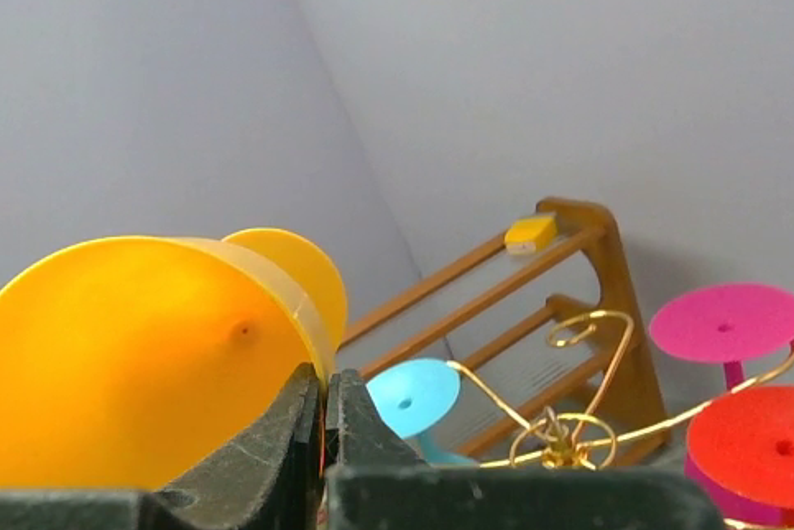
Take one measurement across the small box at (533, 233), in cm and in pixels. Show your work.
Physical size ≈ 4.9 cm
Edges: (506, 239), (556, 229)
Size in pixels = √((556 − 506)² + (239 − 229)²) = 51 px
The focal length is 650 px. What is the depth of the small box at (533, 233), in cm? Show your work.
Distance from the camera = focal length × physical size / size in pixels = 650 × 4.9 / 51 = 62.5 cm
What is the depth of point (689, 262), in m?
0.686
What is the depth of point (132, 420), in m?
0.181
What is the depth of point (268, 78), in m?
0.829
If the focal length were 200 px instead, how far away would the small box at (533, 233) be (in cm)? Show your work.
Distance from the camera = focal length × physical size / size in pixels = 200 × 4.9 / 51 = 19.2 cm
